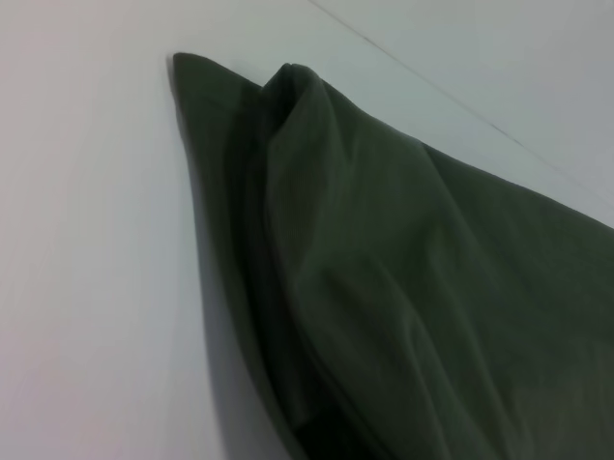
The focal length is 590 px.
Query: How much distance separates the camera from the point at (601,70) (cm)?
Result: Around 77.6 centimeters.
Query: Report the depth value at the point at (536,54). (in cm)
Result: Around 60.8 centimeters.
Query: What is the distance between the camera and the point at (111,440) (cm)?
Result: Around 17.2 centimeters.
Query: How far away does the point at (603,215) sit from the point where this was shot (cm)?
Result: Around 53.9 centimeters.
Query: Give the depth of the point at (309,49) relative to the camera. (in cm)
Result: Around 32.9 centimeters.
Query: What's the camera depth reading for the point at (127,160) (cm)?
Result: Around 21.6 centimeters.
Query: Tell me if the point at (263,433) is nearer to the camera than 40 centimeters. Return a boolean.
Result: True
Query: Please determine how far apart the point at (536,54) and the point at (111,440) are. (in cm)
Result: Around 57.5 centimeters.
